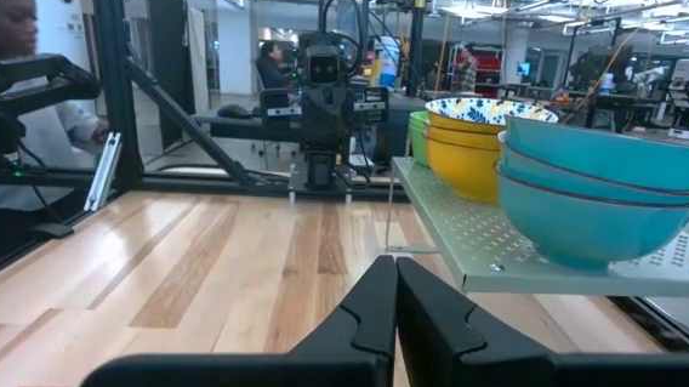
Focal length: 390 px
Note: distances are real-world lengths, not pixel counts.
point (554,33) → point (615,10) length - 0.55 metres
point (504,275) camera distance - 0.23 metres
true distance point (504,275) to point (599,359) - 0.21 metres
depth to point (434,170) - 0.37 metres
farther of point (554,33) and point (584,226) - Point (554,33)
point (599,359) z-depth - 0.03 metres
range to point (615,10) - 3.49 metres
